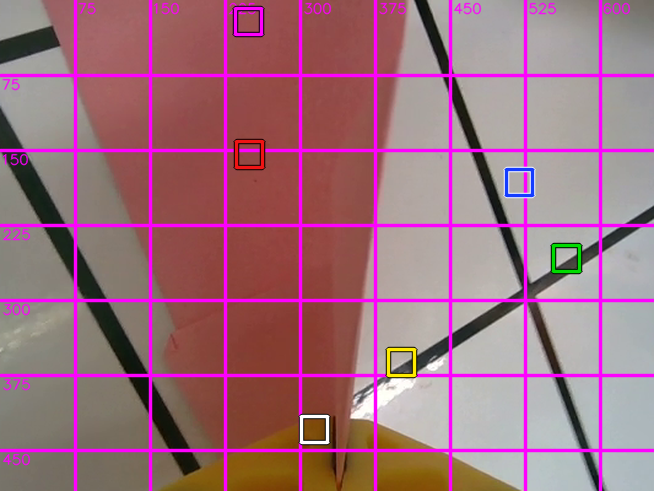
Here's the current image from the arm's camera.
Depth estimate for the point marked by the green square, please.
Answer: That's 5.6 inches.
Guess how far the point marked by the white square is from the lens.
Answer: 3.3 inches or so.
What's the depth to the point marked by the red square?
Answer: It's 4.3 inches away.
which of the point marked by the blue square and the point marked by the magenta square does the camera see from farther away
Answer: It's the point marked by the blue square.
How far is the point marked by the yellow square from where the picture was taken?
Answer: About 4.9 inches.
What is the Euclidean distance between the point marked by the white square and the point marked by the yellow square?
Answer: I get 1.8 inches.
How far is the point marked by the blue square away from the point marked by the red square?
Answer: Roughly 3.0 inches.
